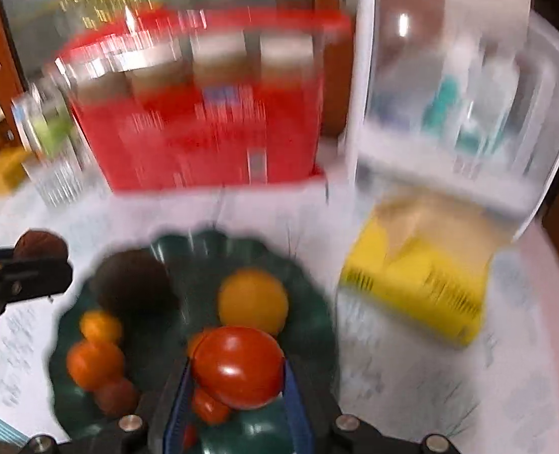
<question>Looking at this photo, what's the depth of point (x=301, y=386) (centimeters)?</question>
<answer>Roughly 8.8cm.</answer>
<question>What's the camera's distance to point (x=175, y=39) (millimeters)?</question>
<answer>265mm.</answer>
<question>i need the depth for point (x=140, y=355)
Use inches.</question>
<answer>It's 8.6in away.</answer>
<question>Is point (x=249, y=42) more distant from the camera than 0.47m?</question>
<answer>No</answer>
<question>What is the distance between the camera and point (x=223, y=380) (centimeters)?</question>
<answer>Approximately 9.6cm.</answer>
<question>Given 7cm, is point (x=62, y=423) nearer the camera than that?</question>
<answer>No</answer>
